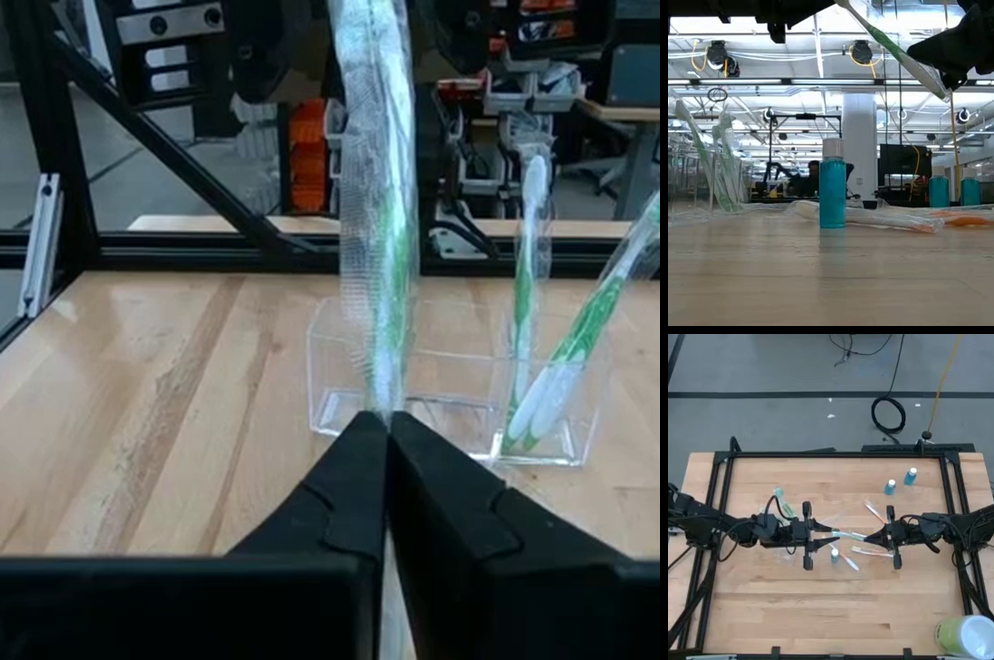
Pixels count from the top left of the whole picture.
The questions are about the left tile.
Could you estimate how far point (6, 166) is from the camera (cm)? approx. 338 centimeters
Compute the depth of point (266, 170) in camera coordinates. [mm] approx. 2714 millimeters
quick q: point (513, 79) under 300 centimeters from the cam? yes
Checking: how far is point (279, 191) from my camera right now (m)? approx. 2.63 meters
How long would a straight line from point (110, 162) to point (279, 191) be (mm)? approx. 1416 millimeters
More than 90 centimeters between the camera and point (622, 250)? no
